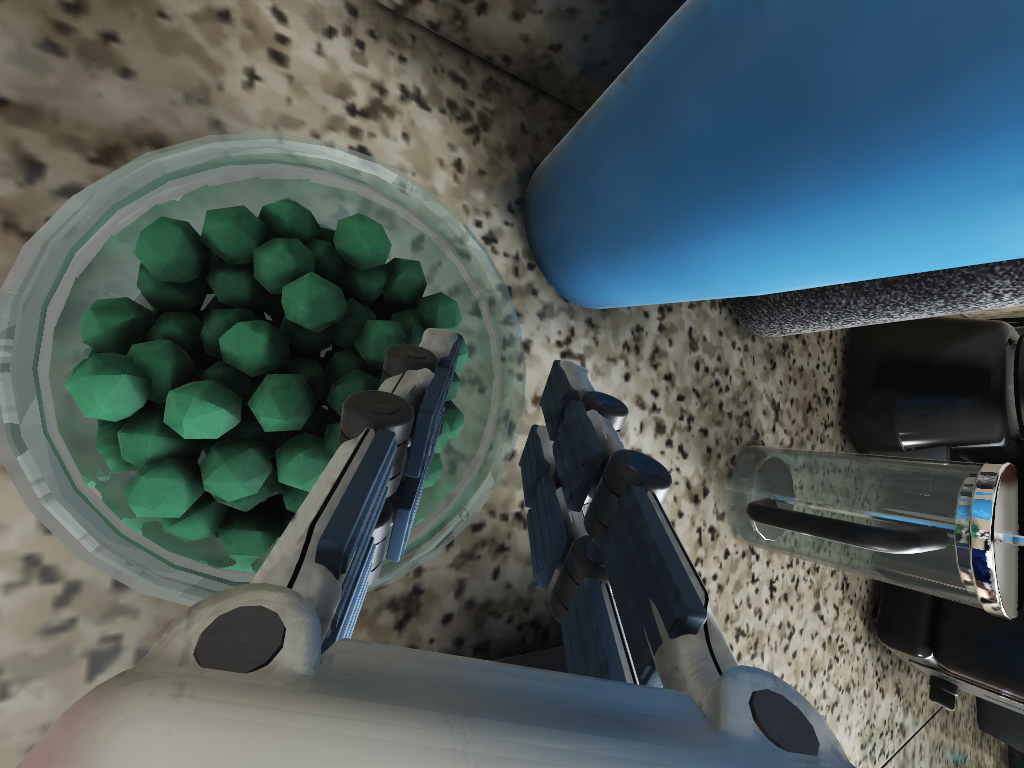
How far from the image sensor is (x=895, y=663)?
56.2cm

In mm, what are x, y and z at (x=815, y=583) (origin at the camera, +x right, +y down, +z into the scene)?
(320, 210, 459)

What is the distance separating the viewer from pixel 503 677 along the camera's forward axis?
0.168ft

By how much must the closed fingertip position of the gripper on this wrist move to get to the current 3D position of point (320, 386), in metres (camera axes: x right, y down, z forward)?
(-0.061, -0.015, 0.006)

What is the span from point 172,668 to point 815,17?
7.55 inches

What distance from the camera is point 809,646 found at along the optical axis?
0.45 m

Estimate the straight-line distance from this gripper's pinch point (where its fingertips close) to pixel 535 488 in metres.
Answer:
0.03

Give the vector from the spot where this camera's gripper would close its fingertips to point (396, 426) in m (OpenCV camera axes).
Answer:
(-0.017, -0.007, -0.059)

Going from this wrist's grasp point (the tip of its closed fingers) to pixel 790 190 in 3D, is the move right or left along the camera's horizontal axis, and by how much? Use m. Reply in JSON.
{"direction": "right", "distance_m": 0.100}

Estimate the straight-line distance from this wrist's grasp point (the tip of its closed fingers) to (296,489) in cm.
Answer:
7.2

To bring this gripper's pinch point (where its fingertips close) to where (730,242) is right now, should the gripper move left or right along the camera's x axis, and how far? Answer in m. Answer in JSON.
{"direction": "right", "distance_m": 0.095}

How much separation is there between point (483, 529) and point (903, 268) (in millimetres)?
223

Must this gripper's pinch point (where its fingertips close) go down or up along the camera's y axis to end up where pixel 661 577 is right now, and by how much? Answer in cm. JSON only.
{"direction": "down", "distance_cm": 1.7}

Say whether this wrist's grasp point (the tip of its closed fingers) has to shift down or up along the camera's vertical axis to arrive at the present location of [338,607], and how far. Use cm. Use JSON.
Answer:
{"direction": "down", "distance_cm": 1.8}

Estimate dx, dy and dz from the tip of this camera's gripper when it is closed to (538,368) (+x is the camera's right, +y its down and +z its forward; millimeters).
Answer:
(24, -25, 130)

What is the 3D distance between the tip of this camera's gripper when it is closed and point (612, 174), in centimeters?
13.4

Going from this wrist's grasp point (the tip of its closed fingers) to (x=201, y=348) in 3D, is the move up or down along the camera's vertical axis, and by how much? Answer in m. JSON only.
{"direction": "up", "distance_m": 0.028}

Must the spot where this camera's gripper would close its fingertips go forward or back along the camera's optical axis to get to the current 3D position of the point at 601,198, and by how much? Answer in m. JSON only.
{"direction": "forward", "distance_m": 0.062}

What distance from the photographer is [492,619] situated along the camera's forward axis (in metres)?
0.25

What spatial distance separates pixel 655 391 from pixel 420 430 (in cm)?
27.0
